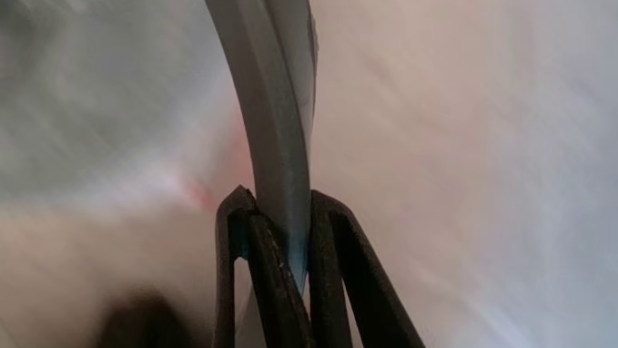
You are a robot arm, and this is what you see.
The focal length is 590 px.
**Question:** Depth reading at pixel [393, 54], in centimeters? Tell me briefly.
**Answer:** Maybe 51.0 cm.

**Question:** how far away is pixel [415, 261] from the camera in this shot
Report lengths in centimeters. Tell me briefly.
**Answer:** Roughly 61.3 cm from the viewpoint.

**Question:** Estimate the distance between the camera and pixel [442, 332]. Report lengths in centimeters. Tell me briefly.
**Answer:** 65.3 cm, roughly.

